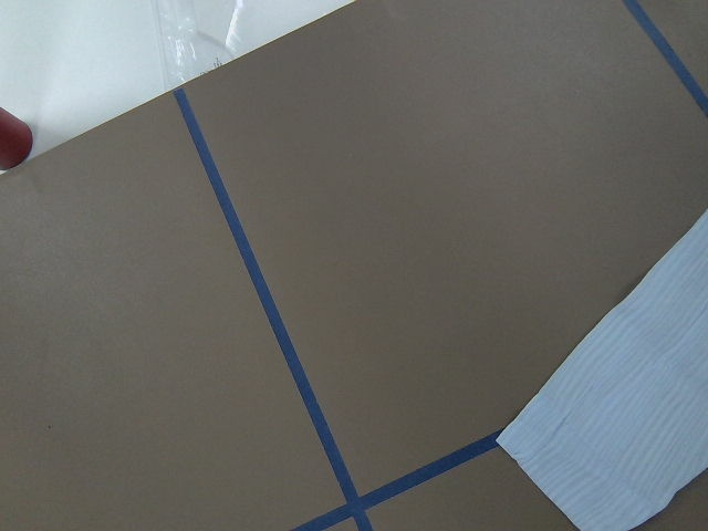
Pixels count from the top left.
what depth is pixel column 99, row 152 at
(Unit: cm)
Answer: 47.6 cm
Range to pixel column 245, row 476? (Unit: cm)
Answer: 40.3 cm
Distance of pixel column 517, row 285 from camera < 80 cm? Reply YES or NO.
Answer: YES
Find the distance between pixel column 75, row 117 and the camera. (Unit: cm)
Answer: 60.0 cm
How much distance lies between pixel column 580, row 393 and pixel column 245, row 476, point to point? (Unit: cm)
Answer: 26.6 cm
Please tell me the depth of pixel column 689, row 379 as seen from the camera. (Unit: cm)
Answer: 38.1 cm
